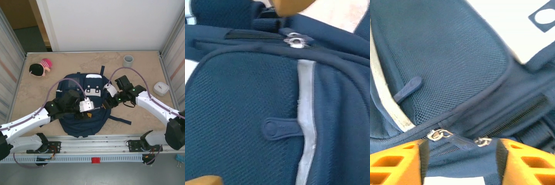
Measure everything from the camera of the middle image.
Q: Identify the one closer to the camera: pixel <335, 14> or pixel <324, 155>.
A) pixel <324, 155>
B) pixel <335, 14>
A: A) pixel <324, 155>
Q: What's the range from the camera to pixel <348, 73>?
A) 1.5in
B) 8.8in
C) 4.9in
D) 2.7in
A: C) 4.9in
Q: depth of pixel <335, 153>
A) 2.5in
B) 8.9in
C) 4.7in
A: C) 4.7in
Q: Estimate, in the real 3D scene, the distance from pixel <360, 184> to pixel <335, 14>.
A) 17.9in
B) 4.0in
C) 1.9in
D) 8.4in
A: D) 8.4in
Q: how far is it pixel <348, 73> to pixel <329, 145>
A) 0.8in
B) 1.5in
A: B) 1.5in
